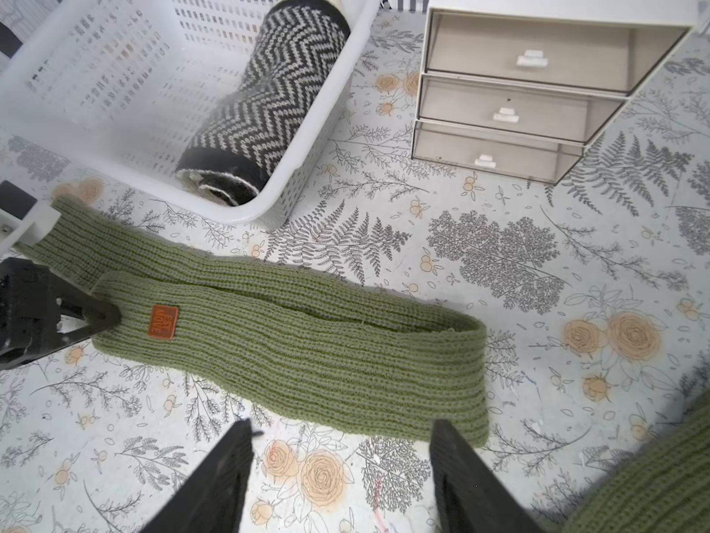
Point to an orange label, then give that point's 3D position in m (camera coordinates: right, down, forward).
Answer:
[162,322], at (-0.206, 0.056, 0.307)

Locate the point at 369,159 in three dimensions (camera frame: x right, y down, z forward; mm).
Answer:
(16, -116, 349)

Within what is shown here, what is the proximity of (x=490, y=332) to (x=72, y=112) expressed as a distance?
0.530m

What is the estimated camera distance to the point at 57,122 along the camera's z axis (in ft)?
1.094

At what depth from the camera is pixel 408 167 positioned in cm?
34.1

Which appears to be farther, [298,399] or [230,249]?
[230,249]

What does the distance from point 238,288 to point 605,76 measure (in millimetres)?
350

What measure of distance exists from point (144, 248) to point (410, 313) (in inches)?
12.22

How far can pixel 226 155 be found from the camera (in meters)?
0.236

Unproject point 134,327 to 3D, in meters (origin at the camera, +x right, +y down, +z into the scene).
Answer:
(-0.236, 0.060, 0.306)

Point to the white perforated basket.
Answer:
[314,142]

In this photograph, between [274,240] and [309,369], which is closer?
[309,369]

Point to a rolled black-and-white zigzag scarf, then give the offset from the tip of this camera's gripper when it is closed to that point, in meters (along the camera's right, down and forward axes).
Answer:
(269, 106), offset (-0.070, -0.178, 0.156)

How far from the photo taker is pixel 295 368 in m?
0.280

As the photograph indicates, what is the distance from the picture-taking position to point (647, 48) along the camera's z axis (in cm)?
19.9

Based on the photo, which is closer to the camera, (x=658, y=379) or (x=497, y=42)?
(x=497, y=42)

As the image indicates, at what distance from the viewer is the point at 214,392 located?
28.6 centimetres

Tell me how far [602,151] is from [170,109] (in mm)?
529

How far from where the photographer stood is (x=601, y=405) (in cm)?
25.5

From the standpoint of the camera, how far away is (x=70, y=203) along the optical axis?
36.5cm
